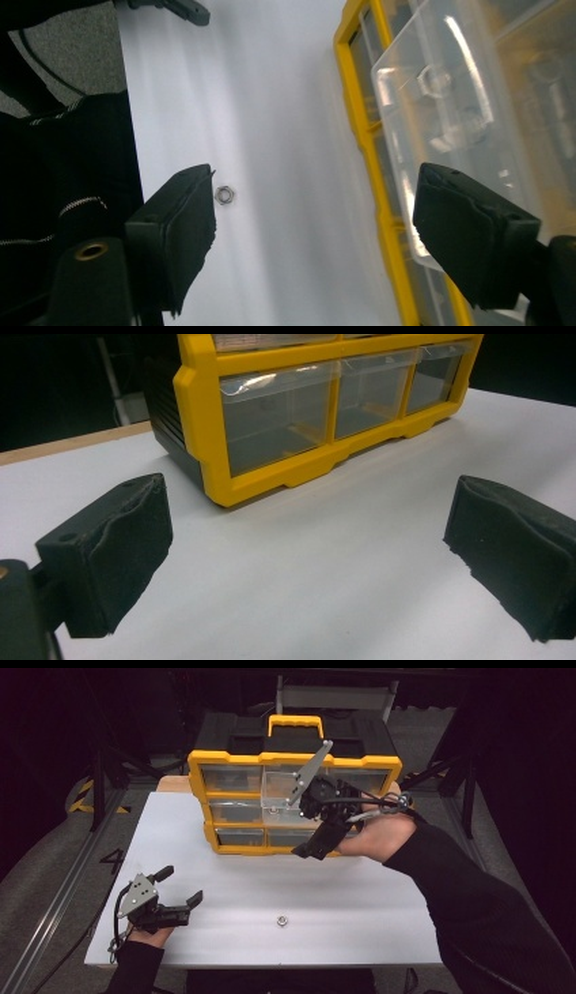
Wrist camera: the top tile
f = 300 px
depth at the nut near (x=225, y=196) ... 14.0 inches.
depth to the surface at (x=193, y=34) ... 15.1 inches.
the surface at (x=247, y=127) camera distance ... 14.8 inches.
